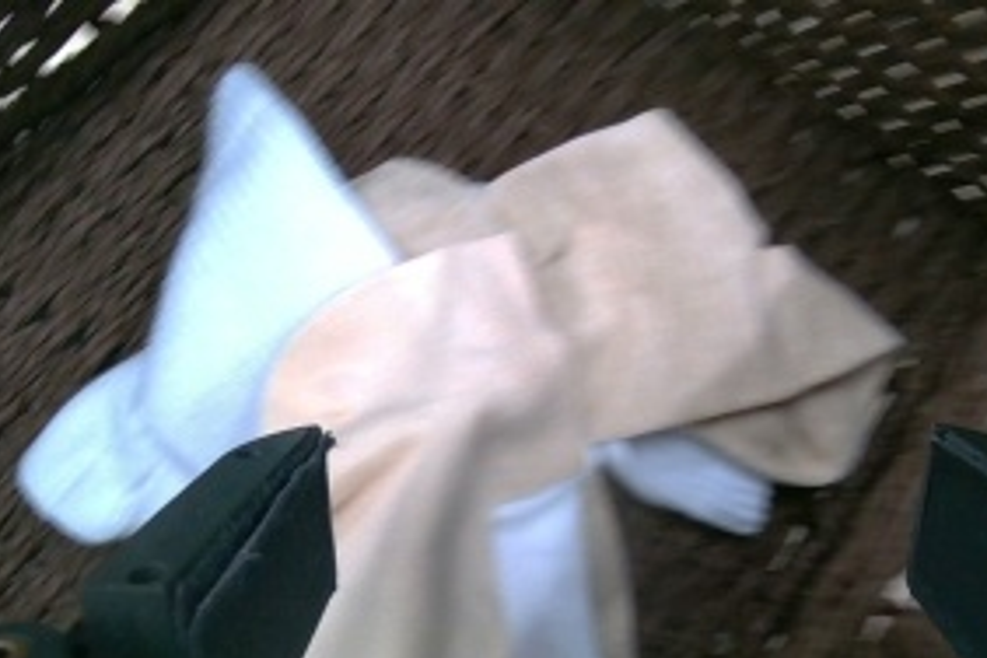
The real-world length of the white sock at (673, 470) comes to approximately 4.8 centimeters.
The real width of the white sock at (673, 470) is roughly 1.9 centimeters.
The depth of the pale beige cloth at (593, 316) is 20.2 centimeters.
